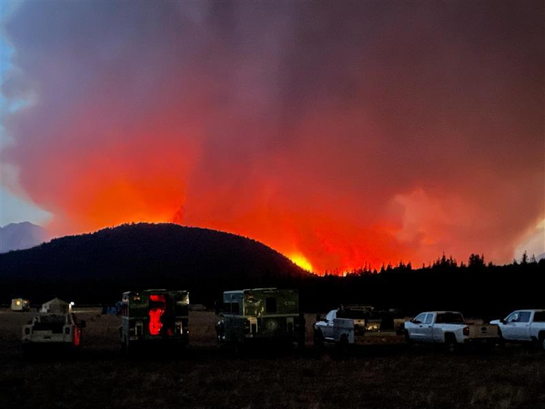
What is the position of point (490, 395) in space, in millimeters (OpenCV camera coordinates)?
(5185, 4538, 16125)

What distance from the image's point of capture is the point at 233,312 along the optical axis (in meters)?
28.3

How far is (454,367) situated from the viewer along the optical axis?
2223cm

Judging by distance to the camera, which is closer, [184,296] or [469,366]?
[469,366]

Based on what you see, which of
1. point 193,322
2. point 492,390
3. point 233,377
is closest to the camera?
point 492,390

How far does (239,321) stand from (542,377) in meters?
11.9

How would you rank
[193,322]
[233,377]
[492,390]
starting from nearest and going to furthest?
1. [492,390]
2. [233,377]
3. [193,322]

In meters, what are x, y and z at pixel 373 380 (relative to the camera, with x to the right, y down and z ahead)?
(2.85, 4.97, 19.16)

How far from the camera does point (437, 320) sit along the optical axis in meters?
29.0

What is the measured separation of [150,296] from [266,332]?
480 cm

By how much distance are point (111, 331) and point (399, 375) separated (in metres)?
32.5

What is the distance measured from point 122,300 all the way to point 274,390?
40.7ft

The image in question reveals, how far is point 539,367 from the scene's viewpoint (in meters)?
22.2

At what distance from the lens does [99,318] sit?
74000 millimetres

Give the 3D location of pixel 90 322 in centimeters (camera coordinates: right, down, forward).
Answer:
(-1746, 1130, 6531)

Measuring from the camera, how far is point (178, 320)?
2719 centimetres

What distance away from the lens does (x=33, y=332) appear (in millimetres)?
25344

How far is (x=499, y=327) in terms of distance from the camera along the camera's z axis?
97.4ft

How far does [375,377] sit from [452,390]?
306 cm

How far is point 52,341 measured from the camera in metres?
25.5

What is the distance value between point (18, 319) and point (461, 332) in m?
56.3

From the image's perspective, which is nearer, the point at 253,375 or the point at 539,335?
the point at 253,375

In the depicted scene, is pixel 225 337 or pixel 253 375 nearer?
pixel 253 375
